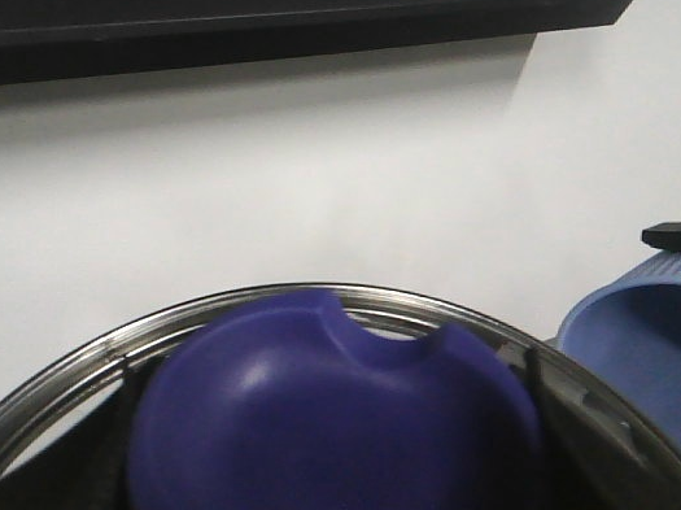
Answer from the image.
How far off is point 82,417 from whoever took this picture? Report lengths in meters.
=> ~0.088 m.
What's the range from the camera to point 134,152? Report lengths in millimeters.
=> ~360 mm.
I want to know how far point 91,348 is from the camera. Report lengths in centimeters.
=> ~16.6 cm.
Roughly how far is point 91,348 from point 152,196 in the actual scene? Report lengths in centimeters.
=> ~22.3 cm.
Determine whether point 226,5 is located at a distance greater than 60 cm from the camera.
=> No.
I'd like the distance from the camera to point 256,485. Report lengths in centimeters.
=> ~9.7 cm.
